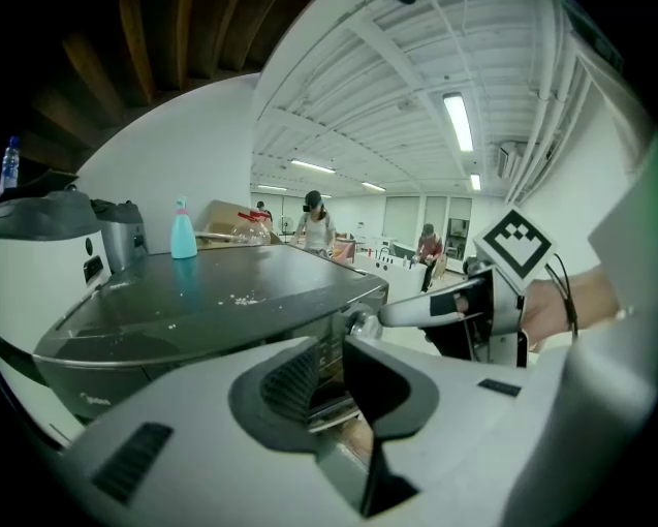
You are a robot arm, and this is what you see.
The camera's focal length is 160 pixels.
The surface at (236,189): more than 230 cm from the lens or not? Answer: No
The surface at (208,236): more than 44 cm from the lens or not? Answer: Yes
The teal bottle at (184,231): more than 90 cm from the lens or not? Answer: No
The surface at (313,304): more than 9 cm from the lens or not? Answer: Yes
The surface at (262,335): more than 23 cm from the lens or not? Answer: No
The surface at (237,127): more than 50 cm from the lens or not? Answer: Yes
